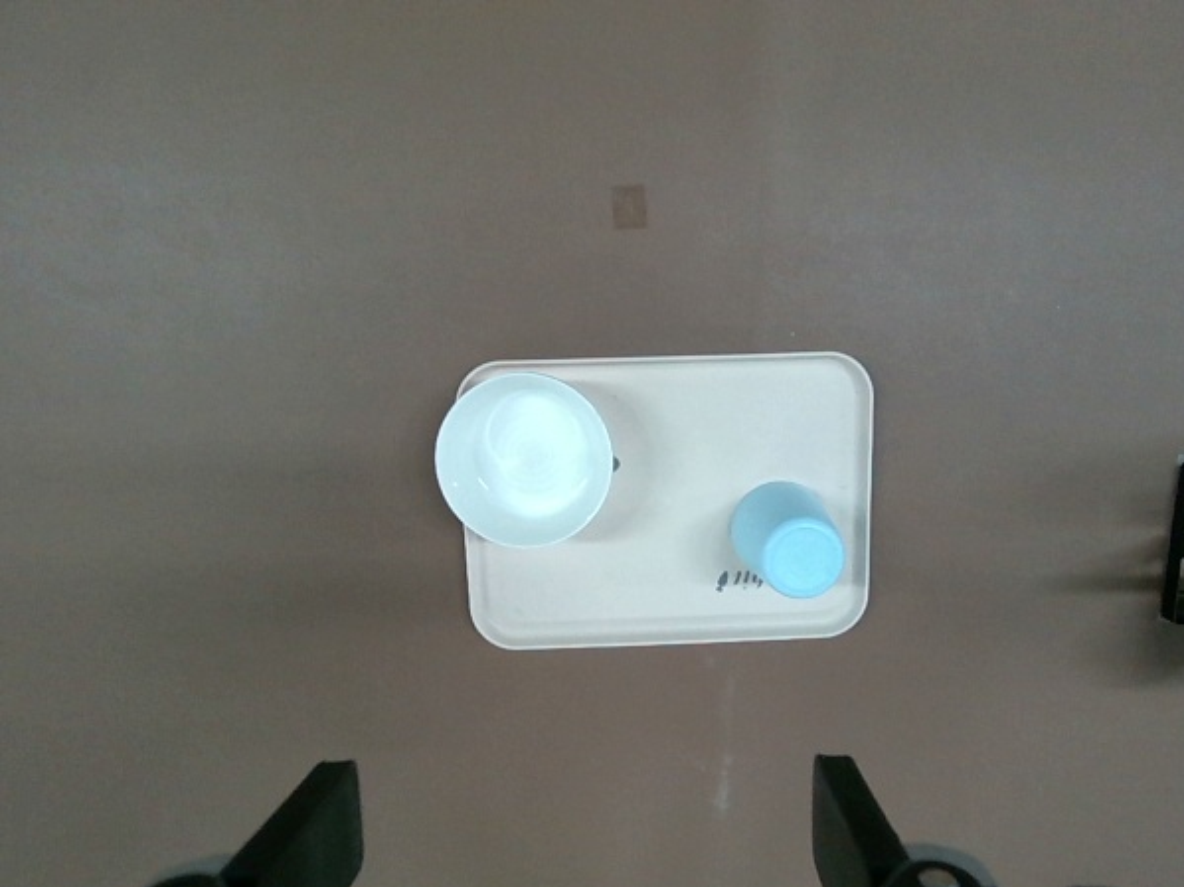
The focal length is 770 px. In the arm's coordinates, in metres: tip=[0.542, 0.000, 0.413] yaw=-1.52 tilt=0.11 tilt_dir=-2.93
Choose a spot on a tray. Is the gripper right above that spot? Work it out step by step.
Tray: pixel (704, 425)
Going straight down, the gripper lands at: (614, 472)
Gap right in the image ≈ 0.066 m
Gap up in the image ≈ 0.024 m
Image right, in the arm's axes = (cos(yaw), sin(yaw)) = (cos(-1.52), sin(-1.52)) = (0.051, -0.999)
Image up, in the arm's axes = (-sin(yaw), cos(yaw)) = (0.999, 0.051)
Move = gap right × image right + gap up × image up = 0.066 × (0.051, -0.999) + 0.024 × (0.999, 0.051) = (0.027, -0.065) m
Target = tip + move = (0.542, 0.000) + (0.027, -0.065) = (0.569, -0.065) m
Distance to move = √(0.027² + (-0.065)²) = 0.070 m
Lined up (within 0.02 m)? 0.070 ≥ 0.02, so no
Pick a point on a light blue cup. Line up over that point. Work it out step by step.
Light blue cup: pixel (783, 534)
Going straight down, the gripper lands at: (614, 472)
Gap right in the image ≈ 0.109 m
Gap up in the image ≈ -0.038 m
Image right, in the arm's axes = (cos(yaw), sin(yaw)) = (cos(-1.52), sin(-1.52)) = (0.051, -0.999)
Image up, in the arm's axes = (-sin(yaw), cos(yaw)) = (0.999, 0.051)
Move = gap right × image right + gap up × image up = 0.109 × (0.051, -0.999) + (-0.038) × (0.999, 0.051) = (-0.032, -0.111) m
Target = tip + move = (0.542, 0.000) + (-0.032, -0.111) = (0.510, -0.111) m
Distance to move = √((-0.032)² + (-0.111)²) = 0.116 m
Lined up to begin with (within 0.02 m)? 0.116 ≥ 0.02, so no
